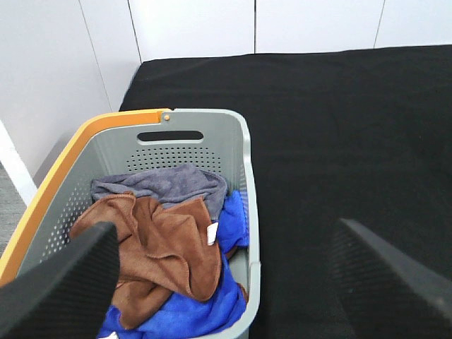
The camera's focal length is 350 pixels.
Q: Up or down relative to the camera picture to get the arm pointing at the towel at (169, 247)?
A: down
Q: Tell the distance of the fingers tips to the blue cloth at (205, 308). Give it in inches.
A: 14.0 in
Q: How far does the hand have to reach forward to get level with the towel at (169, 247)? Give it in inches.
A: 11.8 in
Q: Is the towel at (169, 247) to the gripper's left or to its right?
A: left
